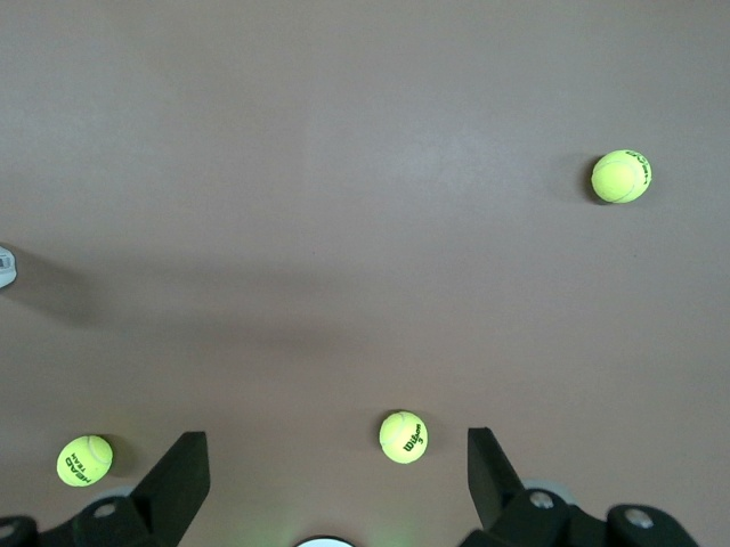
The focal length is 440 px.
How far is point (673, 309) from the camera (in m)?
0.624
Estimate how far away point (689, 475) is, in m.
0.665
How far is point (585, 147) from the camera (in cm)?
59.0
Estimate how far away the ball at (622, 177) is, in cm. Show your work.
Actual size: about 6.6 cm
Opposite edges: (602, 157), (640, 195)
Size in pixels = sqrt((640 - 602)^2 + (195 - 157)^2) = 54 px
Distance from the camera = focal length * actual size / size in pixels = 440 * 6.6 / 54 = 53.8 cm
